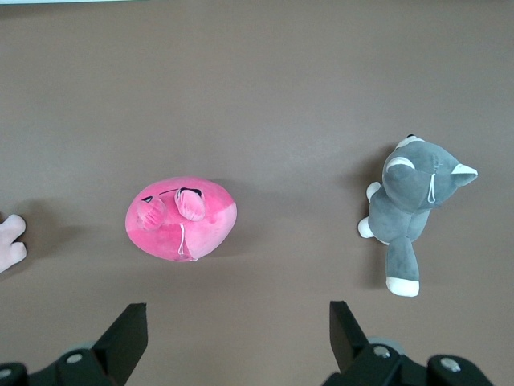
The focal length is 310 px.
Relative to the jaws, the side-to-side position of the pink toy at (x=181, y=217) is 102 mm to the left.
The depth at the pink toy at (x=181, y=217) is 462 mm.
